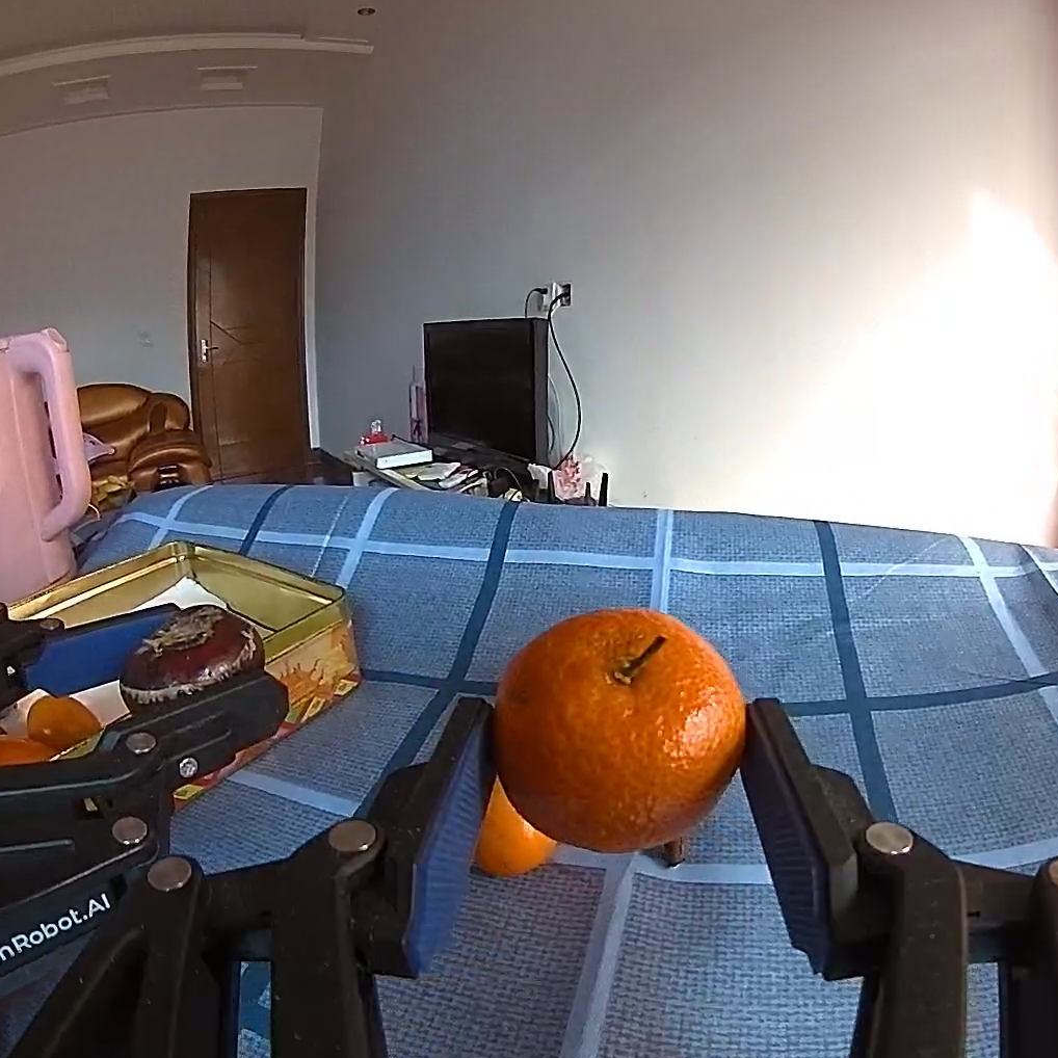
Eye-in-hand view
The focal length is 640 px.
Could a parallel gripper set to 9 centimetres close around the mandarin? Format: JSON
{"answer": true}
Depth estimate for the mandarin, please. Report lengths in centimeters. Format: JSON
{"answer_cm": 9.9}
